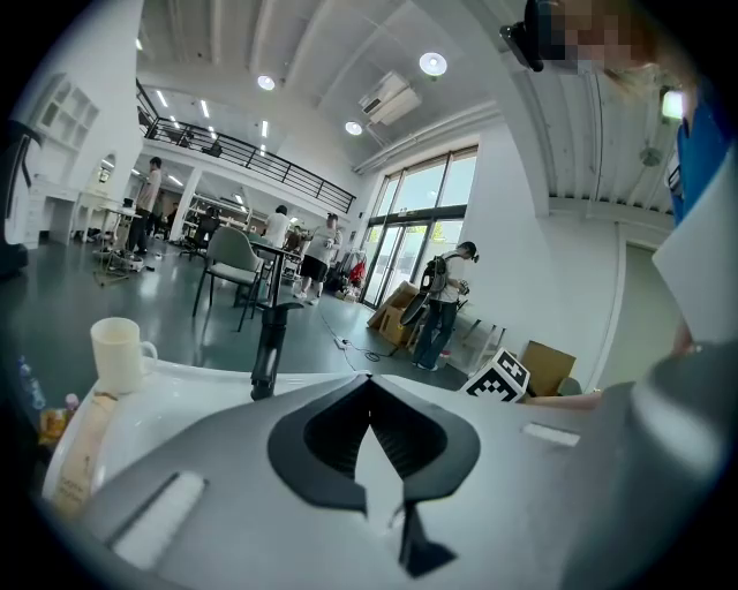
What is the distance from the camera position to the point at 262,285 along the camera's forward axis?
220.7 centimetres

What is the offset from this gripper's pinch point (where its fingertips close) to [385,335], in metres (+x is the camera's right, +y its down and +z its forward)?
(0.273, 0.647, 2.411)

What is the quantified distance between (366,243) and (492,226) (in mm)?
3781

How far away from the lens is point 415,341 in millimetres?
2306

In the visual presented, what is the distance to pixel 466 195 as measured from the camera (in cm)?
299.8

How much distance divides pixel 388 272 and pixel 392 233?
1142 millimetres

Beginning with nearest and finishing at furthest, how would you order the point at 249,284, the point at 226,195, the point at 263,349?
the point at 263,349
the point at 249,284
the point at 226,195

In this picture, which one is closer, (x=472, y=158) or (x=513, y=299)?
(x=513, y=299)

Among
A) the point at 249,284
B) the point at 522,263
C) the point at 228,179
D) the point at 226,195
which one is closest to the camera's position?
the point at 249,284

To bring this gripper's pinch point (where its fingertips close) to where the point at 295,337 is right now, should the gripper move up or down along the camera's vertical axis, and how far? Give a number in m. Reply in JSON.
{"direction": "down", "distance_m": 0.417}

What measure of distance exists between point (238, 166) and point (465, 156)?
20.228ft

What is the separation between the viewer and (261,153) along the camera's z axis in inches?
172.52

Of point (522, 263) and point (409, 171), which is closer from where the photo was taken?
point (522, 263)

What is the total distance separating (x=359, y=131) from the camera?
4052mm

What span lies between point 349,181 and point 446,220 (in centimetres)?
443.5

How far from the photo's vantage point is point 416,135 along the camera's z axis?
3.494 metres

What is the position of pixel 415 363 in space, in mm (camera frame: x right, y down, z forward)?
(566, 866, 1879)

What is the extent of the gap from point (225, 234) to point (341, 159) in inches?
249.48

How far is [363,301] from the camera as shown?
16.058ft

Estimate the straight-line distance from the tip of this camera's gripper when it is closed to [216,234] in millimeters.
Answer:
1510

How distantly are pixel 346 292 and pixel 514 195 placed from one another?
4.152 meters

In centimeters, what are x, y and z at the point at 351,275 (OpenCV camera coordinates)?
(-41.7, -34.6, 460.0)

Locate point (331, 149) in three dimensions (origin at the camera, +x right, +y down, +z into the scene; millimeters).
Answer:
(-1273, -5069, 5234)

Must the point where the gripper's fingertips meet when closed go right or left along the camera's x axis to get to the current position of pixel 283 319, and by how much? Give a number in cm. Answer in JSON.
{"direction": "left", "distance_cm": 14.4}

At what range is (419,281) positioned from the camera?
353.5cm

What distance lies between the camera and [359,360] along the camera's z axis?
5.218ft

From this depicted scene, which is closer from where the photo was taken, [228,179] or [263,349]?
[263,349]
